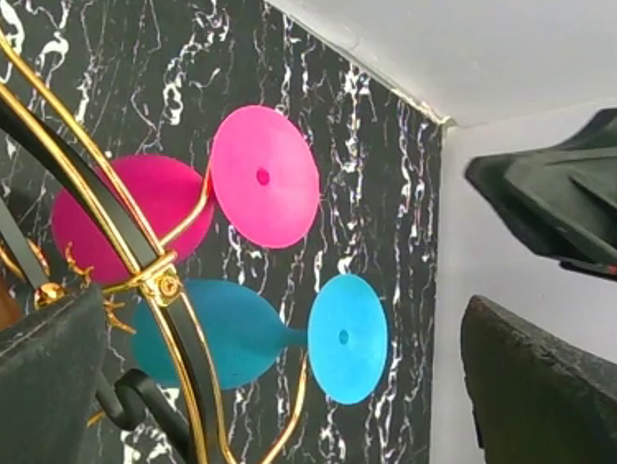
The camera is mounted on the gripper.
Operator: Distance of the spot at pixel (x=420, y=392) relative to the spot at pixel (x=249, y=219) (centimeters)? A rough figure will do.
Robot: ~70 cm
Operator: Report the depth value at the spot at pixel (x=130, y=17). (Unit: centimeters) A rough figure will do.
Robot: It's roughly 61 cm from the lens.
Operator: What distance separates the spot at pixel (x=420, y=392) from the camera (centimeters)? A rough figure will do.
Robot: About 95 cm.
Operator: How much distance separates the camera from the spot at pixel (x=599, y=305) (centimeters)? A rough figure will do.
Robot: Roughly 89 cm.
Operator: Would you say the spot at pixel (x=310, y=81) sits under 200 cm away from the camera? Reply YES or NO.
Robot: YES
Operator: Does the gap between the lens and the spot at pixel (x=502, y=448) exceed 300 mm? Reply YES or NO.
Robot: NO
